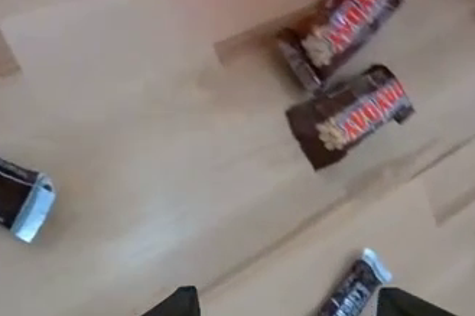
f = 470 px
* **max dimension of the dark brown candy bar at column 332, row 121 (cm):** 7
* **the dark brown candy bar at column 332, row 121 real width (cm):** 4
